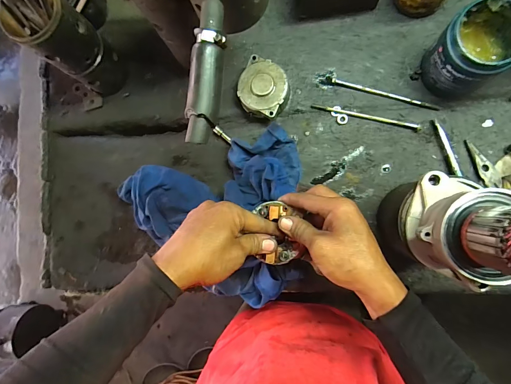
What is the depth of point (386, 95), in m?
0.472
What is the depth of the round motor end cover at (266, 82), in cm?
48.3
